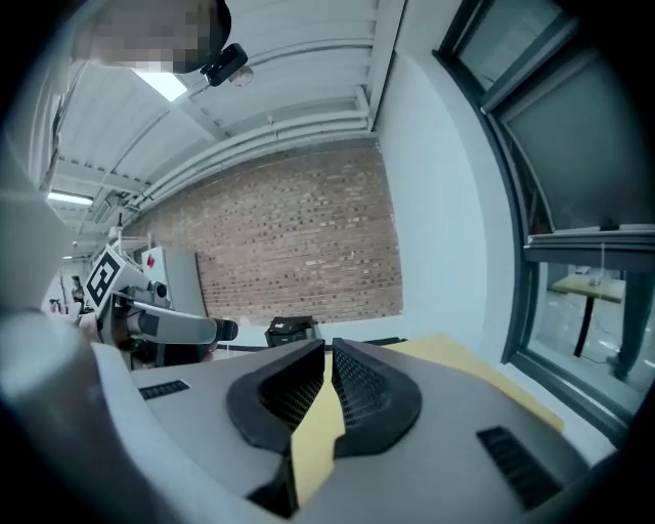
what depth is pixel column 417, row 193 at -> 1.10 m.
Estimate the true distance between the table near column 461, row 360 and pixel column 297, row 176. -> 2.16 m.
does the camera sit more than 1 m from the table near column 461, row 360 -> No.
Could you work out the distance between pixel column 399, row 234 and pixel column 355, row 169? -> 0.95 m.
